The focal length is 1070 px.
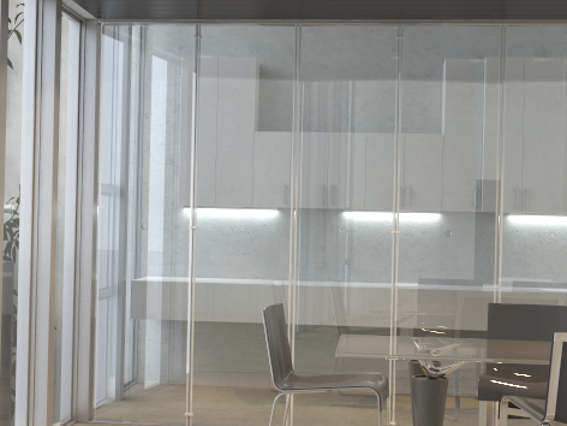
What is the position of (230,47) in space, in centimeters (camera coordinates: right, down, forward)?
(-36, -109, 705)

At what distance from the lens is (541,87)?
22.6 feet

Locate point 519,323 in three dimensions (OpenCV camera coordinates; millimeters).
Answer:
(1392, 649, 6320)

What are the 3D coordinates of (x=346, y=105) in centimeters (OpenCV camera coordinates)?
(41, -70, 700)

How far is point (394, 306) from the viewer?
6.92m

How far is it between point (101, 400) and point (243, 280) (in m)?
1.26

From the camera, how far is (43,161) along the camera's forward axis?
20.4 ft

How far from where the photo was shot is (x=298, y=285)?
7034mm

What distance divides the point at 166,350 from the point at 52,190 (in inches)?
57.7

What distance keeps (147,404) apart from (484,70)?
3.12m

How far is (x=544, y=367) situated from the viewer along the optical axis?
623 cm

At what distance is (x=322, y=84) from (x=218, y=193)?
0.99 m

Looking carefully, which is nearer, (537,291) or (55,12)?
(55,12)

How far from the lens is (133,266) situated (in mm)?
7109

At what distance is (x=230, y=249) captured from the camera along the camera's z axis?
7.04 meters

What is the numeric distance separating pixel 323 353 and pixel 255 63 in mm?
1962

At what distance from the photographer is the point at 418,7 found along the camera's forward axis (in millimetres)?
6522

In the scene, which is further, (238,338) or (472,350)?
(238,338)

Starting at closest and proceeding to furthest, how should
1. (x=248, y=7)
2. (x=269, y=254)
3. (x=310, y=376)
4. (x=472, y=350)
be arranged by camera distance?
(x=472, y=350) < (x=310, y=376) < (x=248, y=7) < (x=269, y=254)

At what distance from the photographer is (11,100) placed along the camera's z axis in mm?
5819

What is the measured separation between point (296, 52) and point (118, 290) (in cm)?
198

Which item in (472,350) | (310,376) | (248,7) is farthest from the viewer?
(248,7)

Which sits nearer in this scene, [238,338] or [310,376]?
[310,376]
